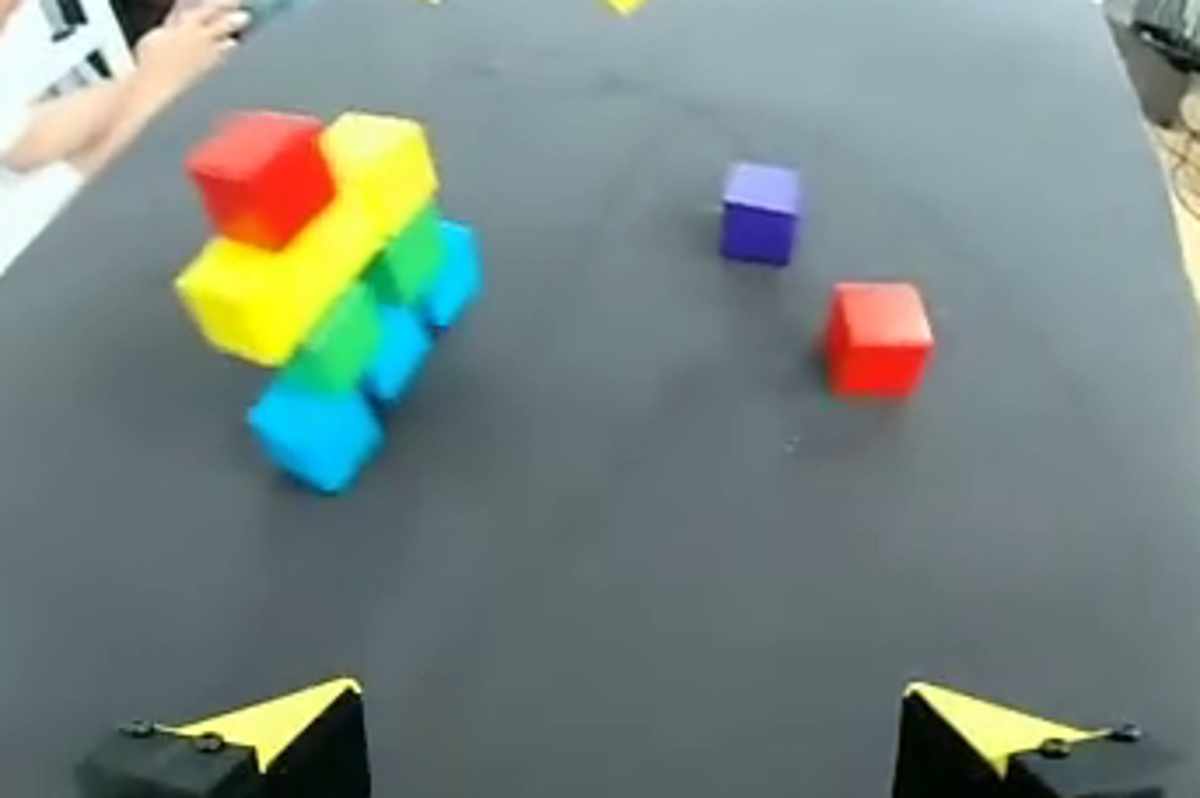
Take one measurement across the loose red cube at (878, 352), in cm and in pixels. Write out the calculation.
Actual span: about 4.1 cm
Endpoints: (878, 285), (878, 397)
Apparent span = 397 - 285 = 112 px
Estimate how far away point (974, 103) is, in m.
0.386
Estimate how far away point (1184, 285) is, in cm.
29.9
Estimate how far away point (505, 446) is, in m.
0.260
